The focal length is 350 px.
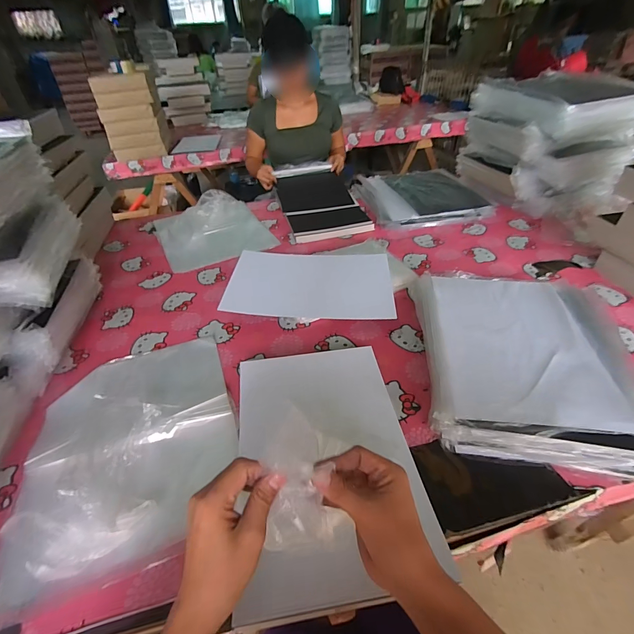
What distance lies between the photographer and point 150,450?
1.799 feet

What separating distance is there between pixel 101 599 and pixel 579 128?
1385 millimetres

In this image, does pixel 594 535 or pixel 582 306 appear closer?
pixel 582 306

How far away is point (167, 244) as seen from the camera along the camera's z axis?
1.095 meters

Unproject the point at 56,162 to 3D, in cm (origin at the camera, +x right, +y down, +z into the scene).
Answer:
(-82.3, -48.7, 109.2)

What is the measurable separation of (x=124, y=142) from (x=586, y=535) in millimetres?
2781

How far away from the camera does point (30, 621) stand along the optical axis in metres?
0.402

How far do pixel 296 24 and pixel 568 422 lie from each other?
1.549 metres

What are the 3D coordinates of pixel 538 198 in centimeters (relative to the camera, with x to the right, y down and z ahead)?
(70.9, -37.9, 110.8)

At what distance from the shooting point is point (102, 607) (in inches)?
16.13

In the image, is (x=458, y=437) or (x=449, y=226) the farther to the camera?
(x=449, y=226)

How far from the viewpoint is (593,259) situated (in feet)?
2.978

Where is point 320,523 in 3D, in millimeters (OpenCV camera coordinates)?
(3, 197, 331)

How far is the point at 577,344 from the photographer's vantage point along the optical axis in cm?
61.6

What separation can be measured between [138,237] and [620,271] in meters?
1.406

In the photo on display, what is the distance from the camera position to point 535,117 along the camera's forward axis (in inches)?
39.42

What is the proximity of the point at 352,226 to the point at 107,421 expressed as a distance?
0.851 metres

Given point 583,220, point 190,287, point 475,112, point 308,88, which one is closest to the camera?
point 190,287

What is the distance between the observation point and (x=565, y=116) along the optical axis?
924mm

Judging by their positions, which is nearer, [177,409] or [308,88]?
[177,409]

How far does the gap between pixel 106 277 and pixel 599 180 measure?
154.7 cm

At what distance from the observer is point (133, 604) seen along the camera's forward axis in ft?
1.349

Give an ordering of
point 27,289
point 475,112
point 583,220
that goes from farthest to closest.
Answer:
point 475,112, point 583,220, point 27,289
